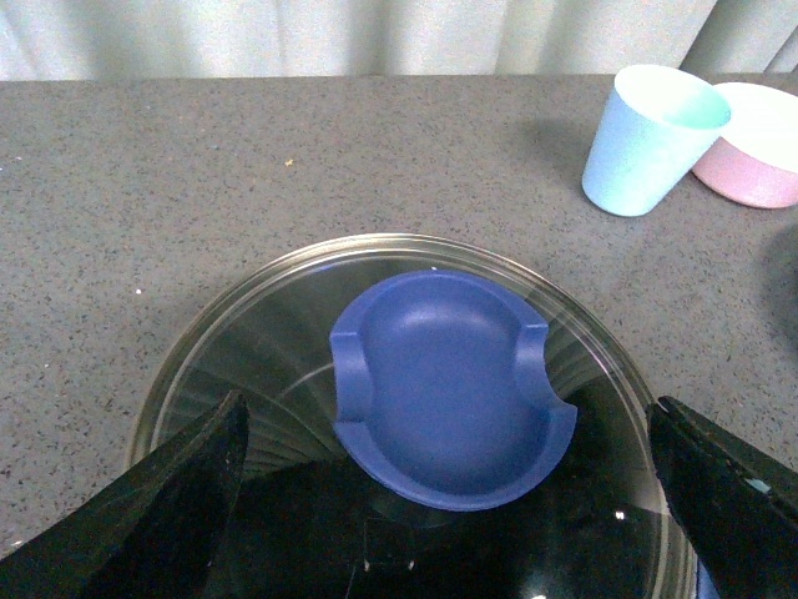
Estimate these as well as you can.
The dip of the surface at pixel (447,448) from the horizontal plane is 6 deg.
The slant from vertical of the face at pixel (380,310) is 55 deg.
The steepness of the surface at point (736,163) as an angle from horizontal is 75 deg.
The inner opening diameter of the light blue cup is 6.9 centimeters.
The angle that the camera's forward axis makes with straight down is 39 deg.
